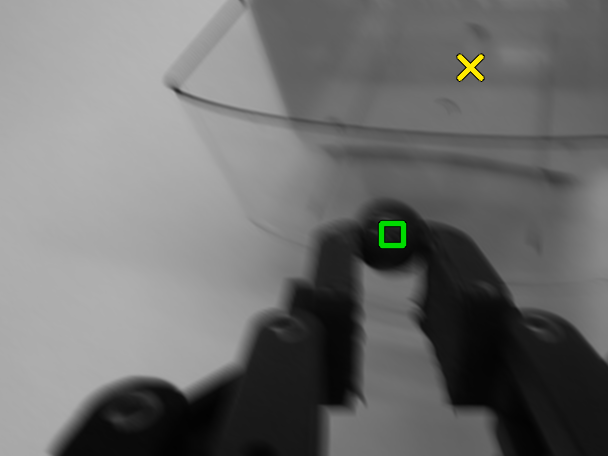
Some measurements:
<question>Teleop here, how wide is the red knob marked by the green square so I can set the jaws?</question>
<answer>0.6 inches</answer>
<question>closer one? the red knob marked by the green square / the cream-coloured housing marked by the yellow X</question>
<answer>the red knob</answer>
